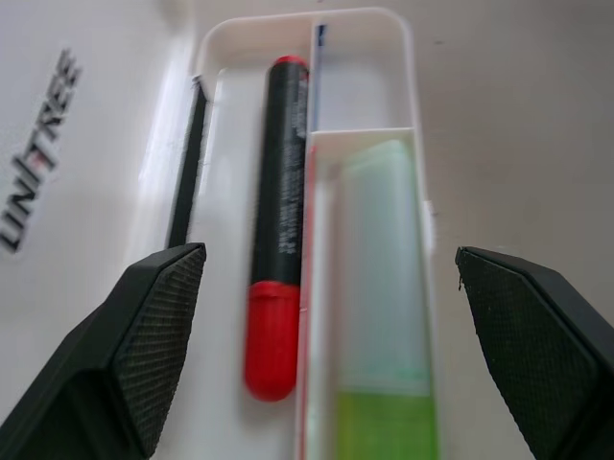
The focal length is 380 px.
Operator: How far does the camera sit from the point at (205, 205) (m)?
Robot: around 0.151 m
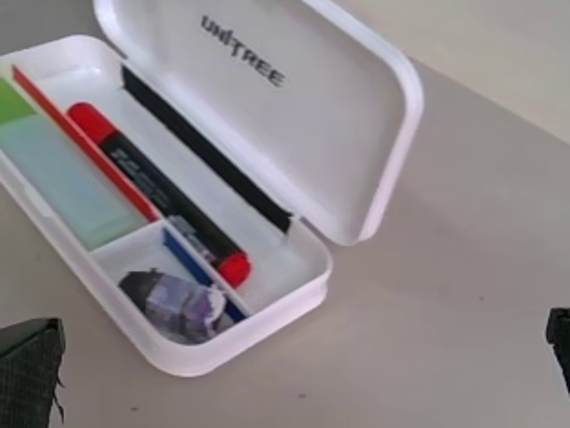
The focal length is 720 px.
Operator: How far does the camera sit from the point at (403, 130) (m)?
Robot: around 0.263 m
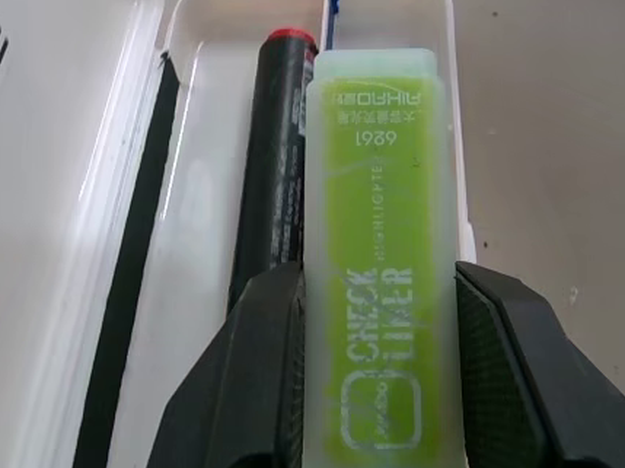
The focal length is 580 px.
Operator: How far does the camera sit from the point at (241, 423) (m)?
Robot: around 0.061 m
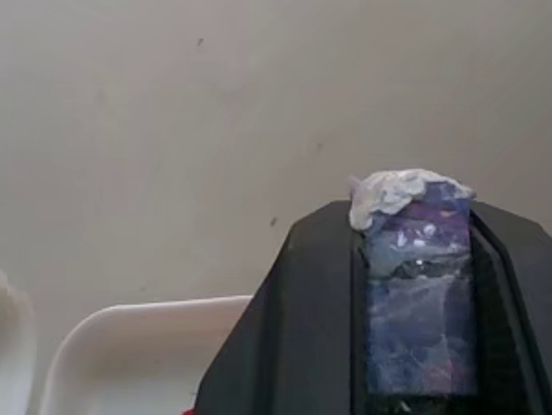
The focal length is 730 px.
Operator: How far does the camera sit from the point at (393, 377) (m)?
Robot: around 0.072 m
